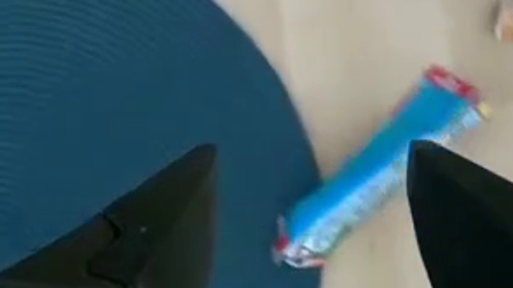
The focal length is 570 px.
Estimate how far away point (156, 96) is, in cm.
32.6
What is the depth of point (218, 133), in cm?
32.1
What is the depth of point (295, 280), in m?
0.308
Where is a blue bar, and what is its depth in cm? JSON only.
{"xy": [379, 168], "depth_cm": 28.7}
